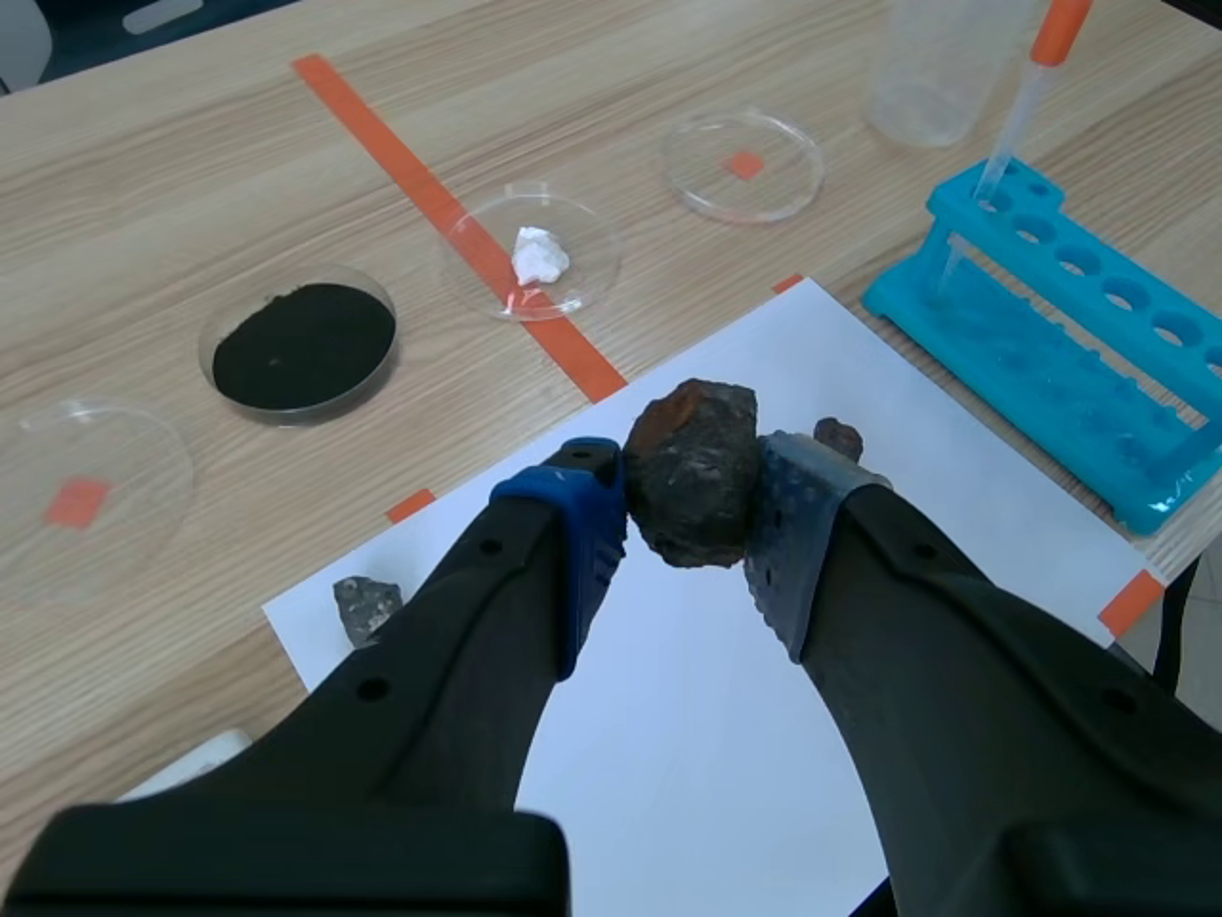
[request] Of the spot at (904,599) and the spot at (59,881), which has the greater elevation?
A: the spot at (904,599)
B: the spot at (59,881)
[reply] B
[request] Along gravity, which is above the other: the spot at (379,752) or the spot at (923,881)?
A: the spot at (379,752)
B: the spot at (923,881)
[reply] A
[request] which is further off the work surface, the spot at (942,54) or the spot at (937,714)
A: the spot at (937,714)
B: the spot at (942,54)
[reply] A
